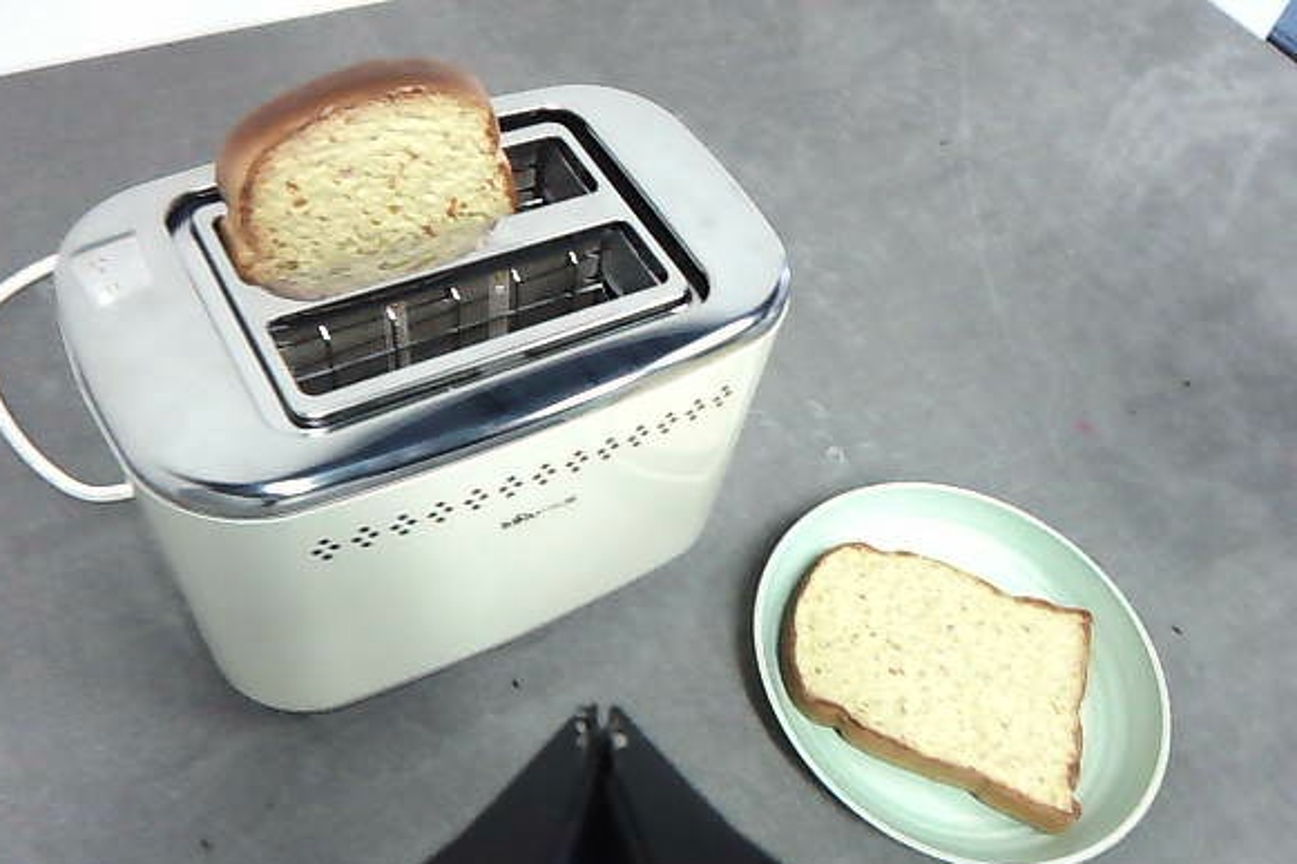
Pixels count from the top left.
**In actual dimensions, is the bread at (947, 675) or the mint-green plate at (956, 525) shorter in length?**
The bread.

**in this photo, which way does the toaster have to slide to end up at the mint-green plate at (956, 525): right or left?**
Right.

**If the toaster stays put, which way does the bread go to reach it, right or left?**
Left.

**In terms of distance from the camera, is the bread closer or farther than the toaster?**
Farther.

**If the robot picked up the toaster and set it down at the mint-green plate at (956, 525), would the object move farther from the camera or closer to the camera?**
Farther.

